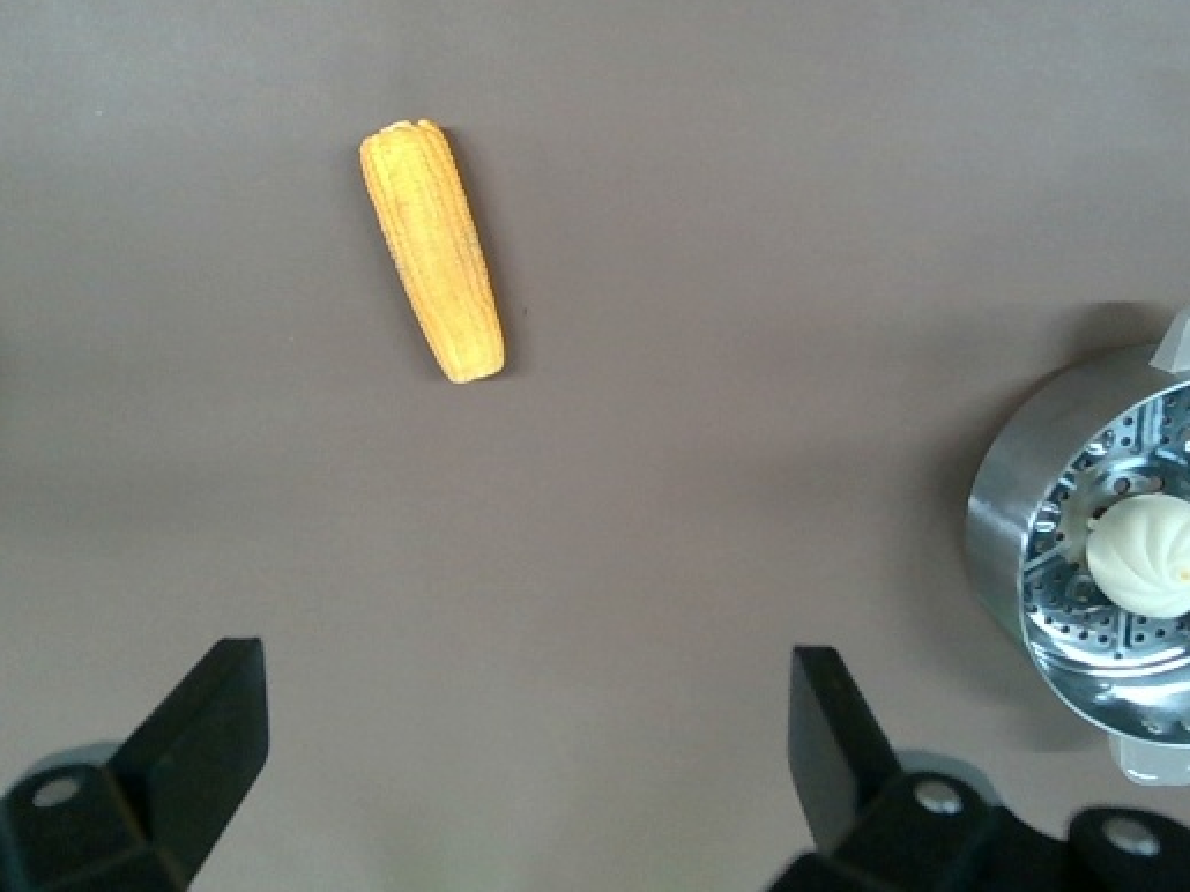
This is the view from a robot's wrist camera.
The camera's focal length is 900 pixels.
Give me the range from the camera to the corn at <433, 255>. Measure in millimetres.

Roughly 507 mm from the viewpoint.

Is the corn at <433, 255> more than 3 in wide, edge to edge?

No.

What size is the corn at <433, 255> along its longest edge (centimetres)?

I make the corn at <433, 255> about 15.5 cm.

